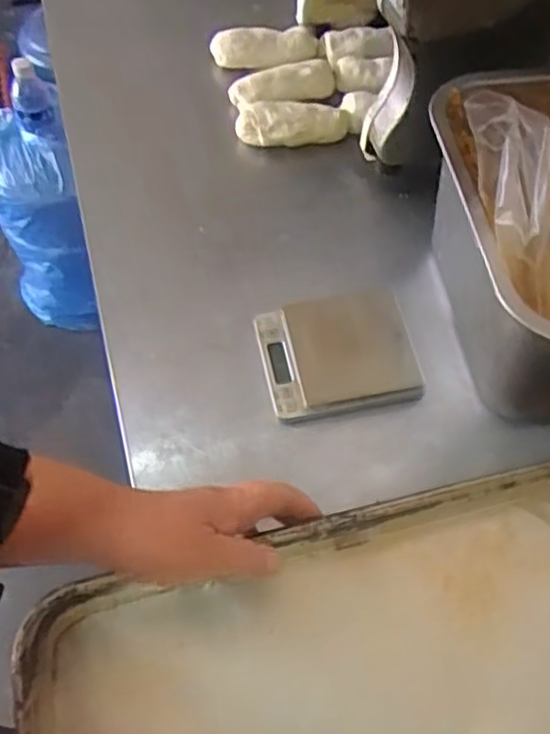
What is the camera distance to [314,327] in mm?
623

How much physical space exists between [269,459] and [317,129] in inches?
14.48

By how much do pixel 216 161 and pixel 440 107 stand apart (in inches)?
11.45

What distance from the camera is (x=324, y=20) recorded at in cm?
84.3

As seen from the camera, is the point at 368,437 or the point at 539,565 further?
the point at 368,437

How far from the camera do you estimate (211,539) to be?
390mm

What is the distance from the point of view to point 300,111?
73.2cm

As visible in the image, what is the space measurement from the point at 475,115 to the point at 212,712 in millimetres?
402

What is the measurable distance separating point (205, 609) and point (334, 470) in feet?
0.529

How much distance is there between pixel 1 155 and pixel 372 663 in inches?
46.13

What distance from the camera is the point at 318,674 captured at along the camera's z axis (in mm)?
408

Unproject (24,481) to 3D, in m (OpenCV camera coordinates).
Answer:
(-0.130, 0.061, 0.375)

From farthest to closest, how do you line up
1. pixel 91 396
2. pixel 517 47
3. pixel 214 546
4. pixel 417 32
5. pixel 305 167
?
1. pixel 91 396
2. pixel 305 167
3. pixel 517 47
4. pixel 417 32
5. pixel 214 546

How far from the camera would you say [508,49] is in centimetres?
60.1

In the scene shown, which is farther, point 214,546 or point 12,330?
point 12,330

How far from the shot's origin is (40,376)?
1.518 metres

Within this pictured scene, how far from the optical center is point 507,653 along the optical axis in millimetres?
409

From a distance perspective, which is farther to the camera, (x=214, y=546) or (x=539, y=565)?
(x=539, y=565)

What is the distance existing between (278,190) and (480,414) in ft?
1.122

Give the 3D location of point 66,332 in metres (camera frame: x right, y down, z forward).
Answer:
(-0.444, -0.068, 1.565)

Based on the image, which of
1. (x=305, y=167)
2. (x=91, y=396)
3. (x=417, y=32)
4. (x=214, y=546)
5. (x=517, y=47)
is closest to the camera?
(x=214, y=546)

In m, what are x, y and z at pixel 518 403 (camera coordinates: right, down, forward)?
(0.199, 0.030, 0.543)

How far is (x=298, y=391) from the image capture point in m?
0.569
